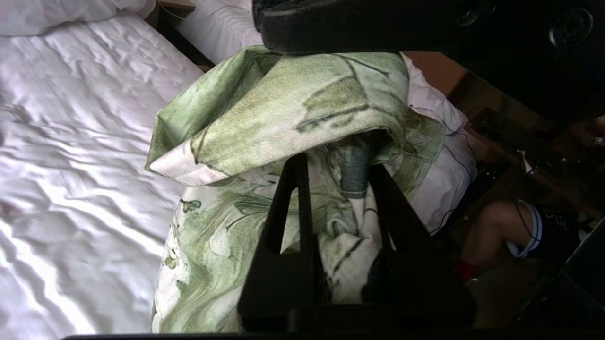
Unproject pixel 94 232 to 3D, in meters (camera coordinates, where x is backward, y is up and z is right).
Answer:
(-0.417, -0.081, -0.288)

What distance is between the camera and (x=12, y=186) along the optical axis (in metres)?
0.416

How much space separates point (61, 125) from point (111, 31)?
44.1 centimetres

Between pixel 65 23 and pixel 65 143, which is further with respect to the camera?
pixel 65 23

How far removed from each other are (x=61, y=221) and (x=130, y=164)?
5.58 inches

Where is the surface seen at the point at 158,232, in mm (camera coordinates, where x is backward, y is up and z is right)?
(-456, -88, -217)

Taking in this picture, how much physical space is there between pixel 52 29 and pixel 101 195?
1.823 feet

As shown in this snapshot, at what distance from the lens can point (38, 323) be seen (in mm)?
320

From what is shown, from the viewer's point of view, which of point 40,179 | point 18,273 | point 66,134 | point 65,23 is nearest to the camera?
point 18,273

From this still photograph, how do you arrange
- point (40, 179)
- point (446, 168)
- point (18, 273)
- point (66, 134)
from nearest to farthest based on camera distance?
point (18, 273)
point (40, 179)
point (66, 134)
point (446, 168)

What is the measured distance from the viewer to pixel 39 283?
345 mm

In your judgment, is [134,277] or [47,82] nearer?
[134,277]

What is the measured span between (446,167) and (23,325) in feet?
3.877

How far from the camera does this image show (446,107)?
139.8 cm

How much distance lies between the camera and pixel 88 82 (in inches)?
25.32

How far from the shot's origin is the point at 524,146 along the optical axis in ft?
3.198

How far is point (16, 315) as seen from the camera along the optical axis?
318mm

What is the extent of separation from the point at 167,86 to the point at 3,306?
55.9 centimetres

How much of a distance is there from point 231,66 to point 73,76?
679 millimetres

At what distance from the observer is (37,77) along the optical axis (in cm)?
58.9

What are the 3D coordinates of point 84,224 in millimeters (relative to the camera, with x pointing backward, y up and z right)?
(-420, -71, -305)

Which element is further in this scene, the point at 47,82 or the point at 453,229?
the point at 453,229

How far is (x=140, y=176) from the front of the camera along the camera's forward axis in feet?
1.679
